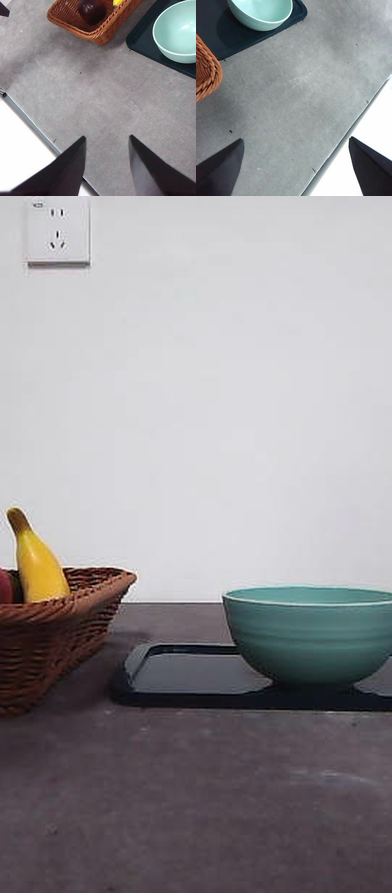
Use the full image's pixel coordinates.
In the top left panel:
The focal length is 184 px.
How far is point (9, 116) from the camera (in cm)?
44.1
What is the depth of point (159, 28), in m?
0.341
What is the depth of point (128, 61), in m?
0.389
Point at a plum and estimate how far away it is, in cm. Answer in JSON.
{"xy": [92, 10], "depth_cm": 42.9}
